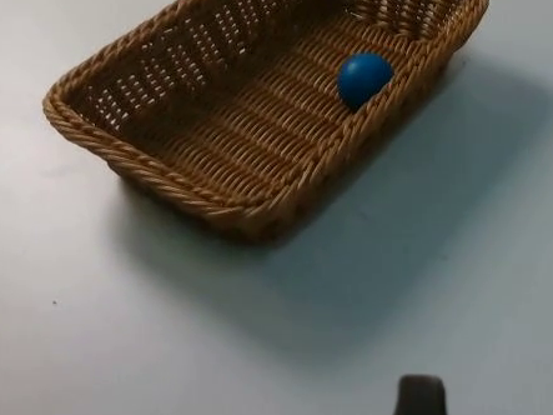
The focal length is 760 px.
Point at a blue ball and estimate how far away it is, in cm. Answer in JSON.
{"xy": [365, 73], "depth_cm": 54.8}
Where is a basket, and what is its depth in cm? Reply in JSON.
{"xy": [212, 106], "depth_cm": 58.1}
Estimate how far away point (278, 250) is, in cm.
49.9
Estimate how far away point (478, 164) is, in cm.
55.0
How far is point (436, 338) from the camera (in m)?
0.452
